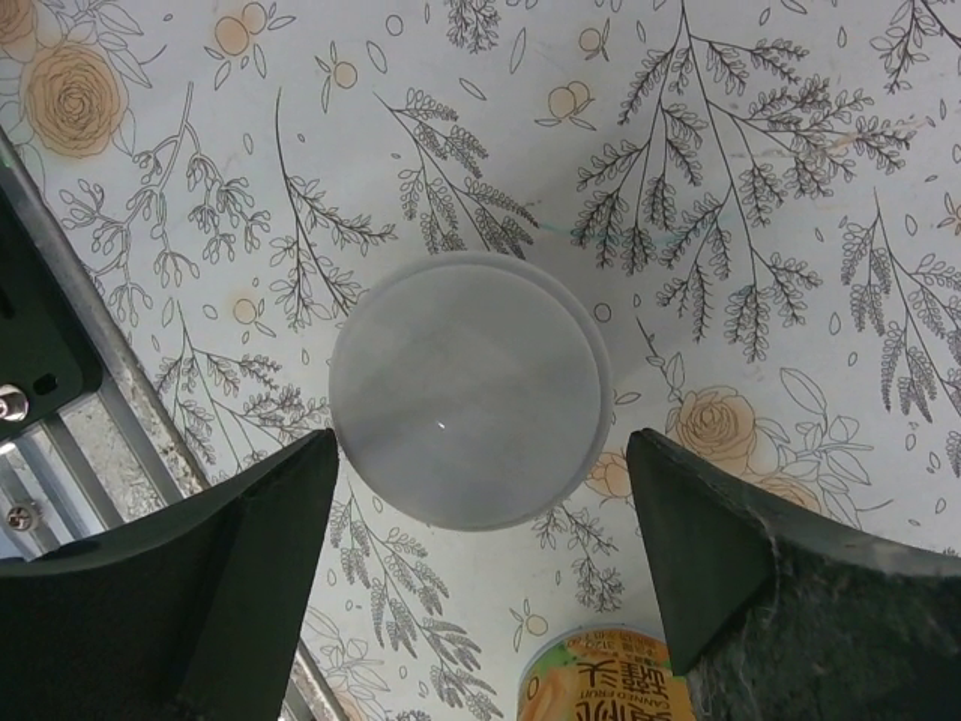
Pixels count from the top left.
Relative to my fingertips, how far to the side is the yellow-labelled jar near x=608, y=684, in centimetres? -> 4.0 cm right
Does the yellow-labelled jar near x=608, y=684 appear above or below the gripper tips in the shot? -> below
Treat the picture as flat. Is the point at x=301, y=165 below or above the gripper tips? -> above
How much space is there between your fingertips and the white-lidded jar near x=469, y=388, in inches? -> approximately 0.9 in
